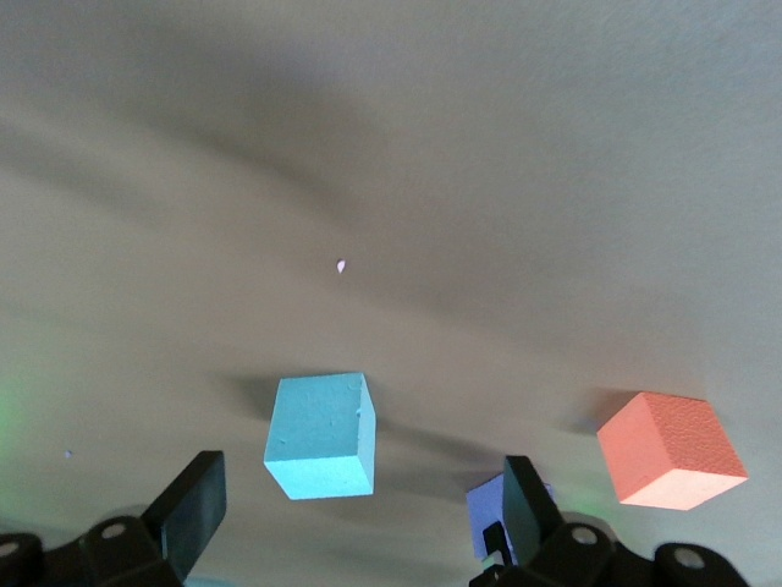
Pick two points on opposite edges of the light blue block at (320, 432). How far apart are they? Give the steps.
Real size ≈ 8.2 cm
Edge pixels: (320, 376), (320, 498)
Size in the image = 498 - 376 = 122 px
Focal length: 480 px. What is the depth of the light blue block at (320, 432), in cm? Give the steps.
Distance = focal length × real size / size in the image = 480 × 8.2 / 122 = 32.3 cm
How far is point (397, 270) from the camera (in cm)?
25.8
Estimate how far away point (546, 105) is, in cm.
19.4
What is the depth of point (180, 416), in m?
0.363
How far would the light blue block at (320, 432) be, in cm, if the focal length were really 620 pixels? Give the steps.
Distance = focal length × real size / size in the image = 620 × 8.2 / 122 = 41.7 cm
